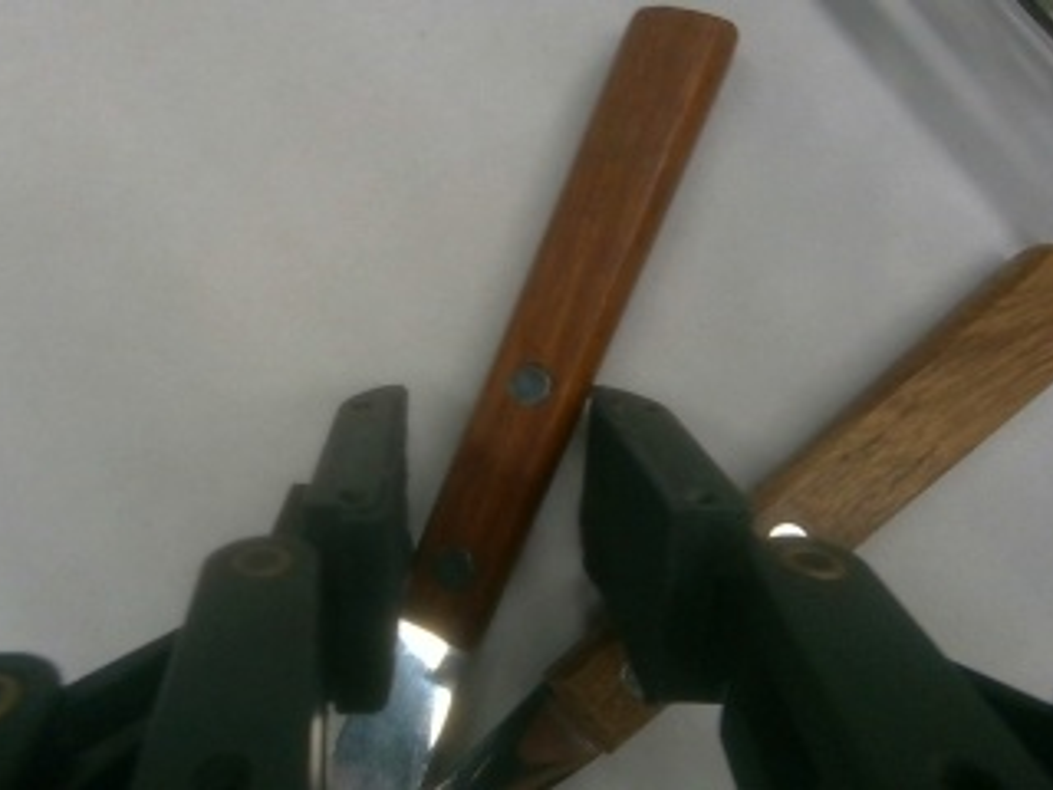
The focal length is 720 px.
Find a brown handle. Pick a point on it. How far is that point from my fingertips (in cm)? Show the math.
Where the fingertips would meet: pixel (489, 436), depth ~ 11.2 cm
Brown handle: pixel (679, 41), depth ~ 10.5 cm
Ahead = object depth - fingertip depth = 10.5 - 11.2 = -0.7 cm
Right of the fingertips ~ 2.8 cm
Down from the fingertips ~ -5.9 cm
Distance = sqrt(ahead**2 + right**2 + down**2) = sqrt((-0.7)**2 + 2.8**2 + (-5.9)**2) = 6.6 cm
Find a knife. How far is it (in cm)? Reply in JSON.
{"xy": [1041, 314], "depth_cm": 10.1}
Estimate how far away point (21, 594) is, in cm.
11.0
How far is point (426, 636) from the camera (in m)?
0.093
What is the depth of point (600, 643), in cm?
9.8
